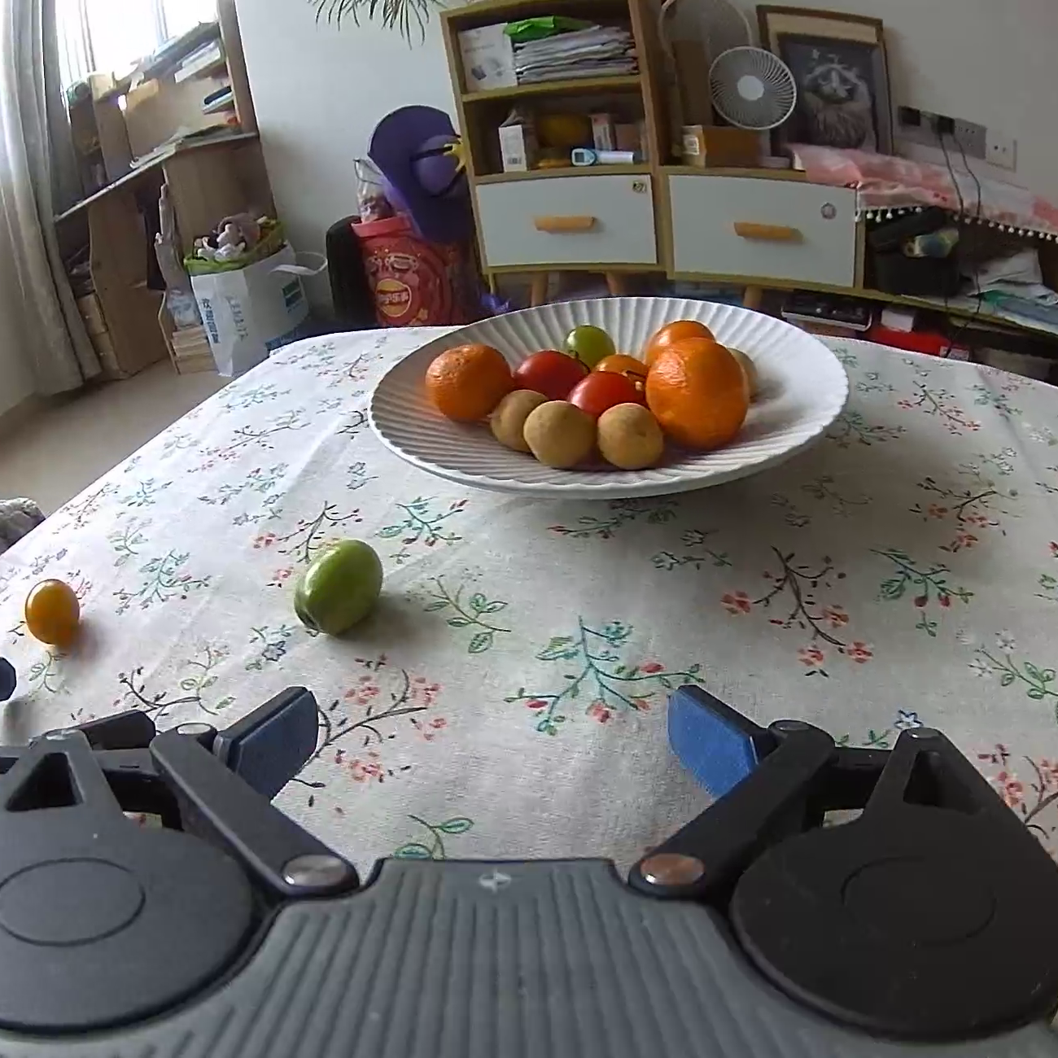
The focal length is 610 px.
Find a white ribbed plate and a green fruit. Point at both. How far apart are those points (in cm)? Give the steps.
White ribbed plate: pixel (802, 380), depth ≈ 22.7 cm
Green fruit: pixel (336, 592), depth ≈ 19.5 cm
Gap in the image plane ≈ 20.3 cm
Depth gap = 22.7 - 19.5 = 3.2 cm
Distance = √(gap in the image plane² + depth gap²) = √(20.3² + 3.2²) = 20.6 cm
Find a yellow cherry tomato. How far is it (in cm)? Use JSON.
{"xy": [51, 611], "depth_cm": 21.4}
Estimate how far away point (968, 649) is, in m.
0.152
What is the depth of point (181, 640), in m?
0.214
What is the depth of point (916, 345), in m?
0.907
